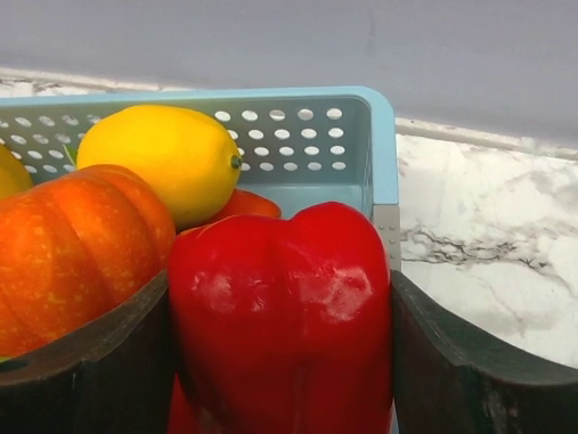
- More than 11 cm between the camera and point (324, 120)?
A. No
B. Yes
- B.
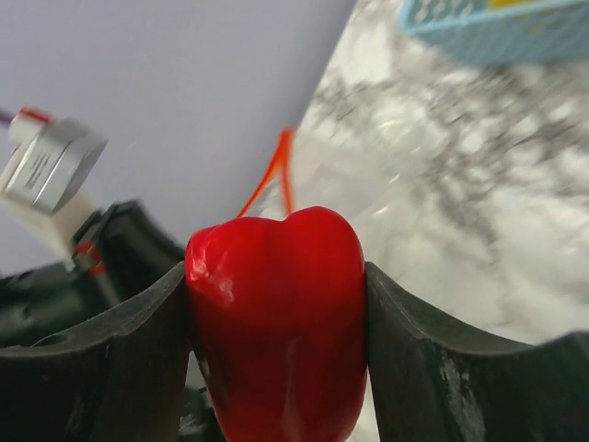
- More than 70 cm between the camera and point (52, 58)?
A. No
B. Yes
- A.
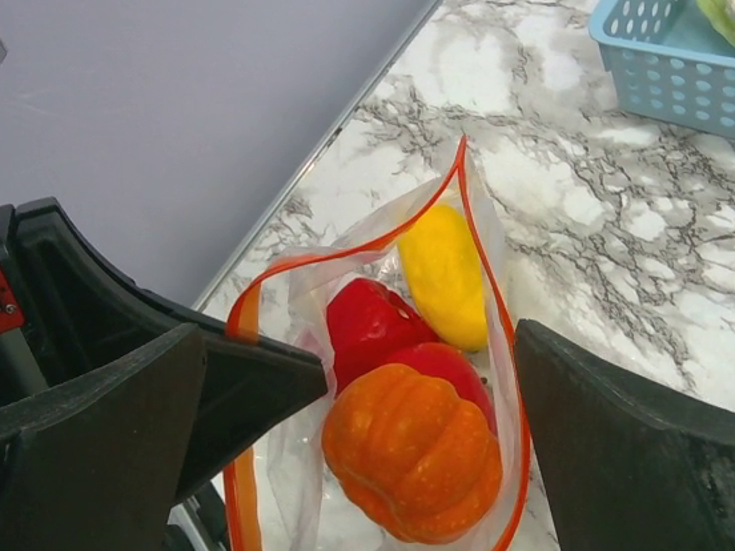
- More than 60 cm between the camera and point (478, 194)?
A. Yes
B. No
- B.
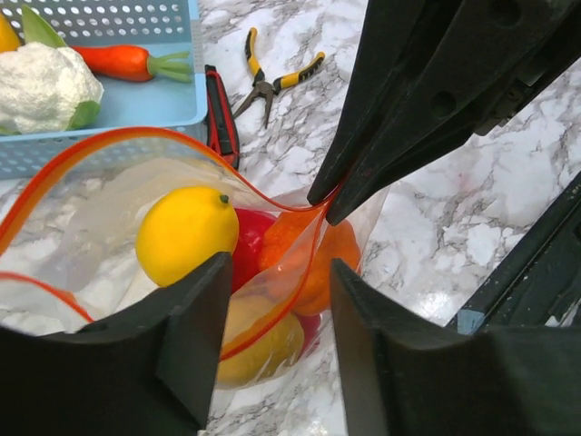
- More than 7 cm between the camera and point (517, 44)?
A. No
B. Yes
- B.
